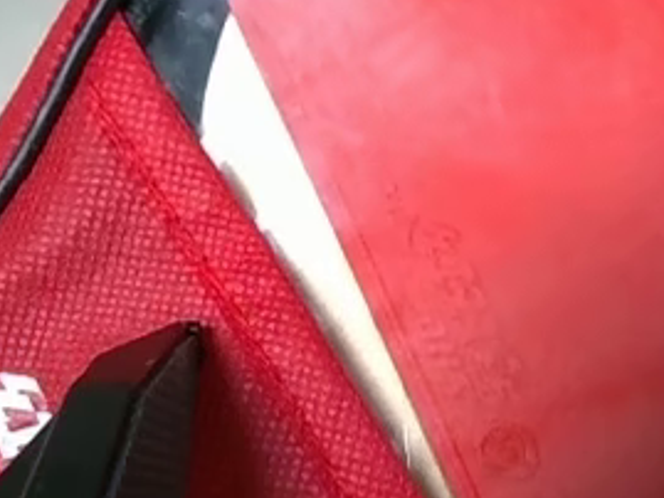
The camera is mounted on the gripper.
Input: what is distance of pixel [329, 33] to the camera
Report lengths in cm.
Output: 13.2
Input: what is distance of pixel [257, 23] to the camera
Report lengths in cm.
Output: 13.3
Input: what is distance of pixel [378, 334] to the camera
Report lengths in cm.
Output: 13.1
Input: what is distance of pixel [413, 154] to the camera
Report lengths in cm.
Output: 13.1
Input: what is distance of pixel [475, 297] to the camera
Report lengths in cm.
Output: 13.0
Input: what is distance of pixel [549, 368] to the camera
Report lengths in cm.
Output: 12.9
